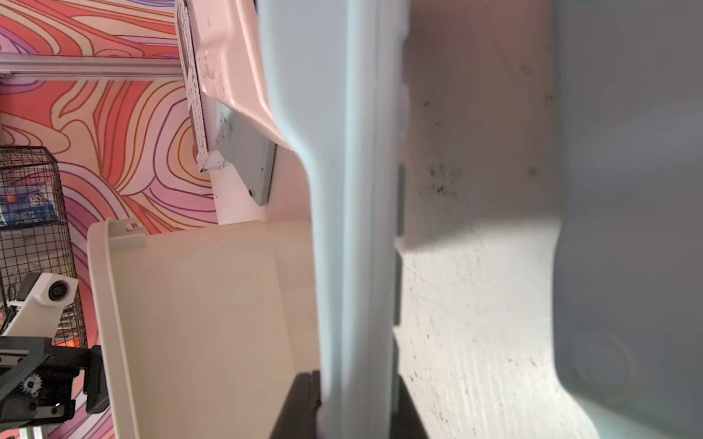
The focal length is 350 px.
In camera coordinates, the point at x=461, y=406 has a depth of 6.8 in.
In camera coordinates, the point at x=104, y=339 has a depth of 7.6 in.
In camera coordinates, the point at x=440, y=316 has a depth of 6.9 in.
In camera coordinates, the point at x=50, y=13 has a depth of 23.2 in.
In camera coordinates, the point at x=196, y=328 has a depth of 8.7 in.
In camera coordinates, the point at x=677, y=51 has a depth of 2.8 in.
